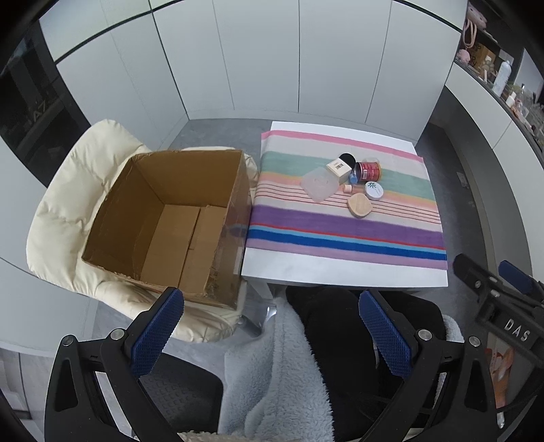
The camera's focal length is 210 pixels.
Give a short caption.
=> Small items on a striped table
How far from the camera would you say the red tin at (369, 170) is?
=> Close to 49.7 centimeters.
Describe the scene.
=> A robot gripper's dark jaws reach in from the bottom and right, over a white table with a striped surface holding a few small items. An open cardboard box sits on a cream padded seat to the left. White cabinet doors line the back, and a shelf with assorted items is at the upper right.
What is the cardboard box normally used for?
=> It is normally used for storing or carrying things.
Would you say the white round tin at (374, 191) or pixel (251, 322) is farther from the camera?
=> Pixel (251, 322) is the farther one.
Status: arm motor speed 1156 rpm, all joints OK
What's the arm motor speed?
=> The arm motor speed is 1156 rpm.
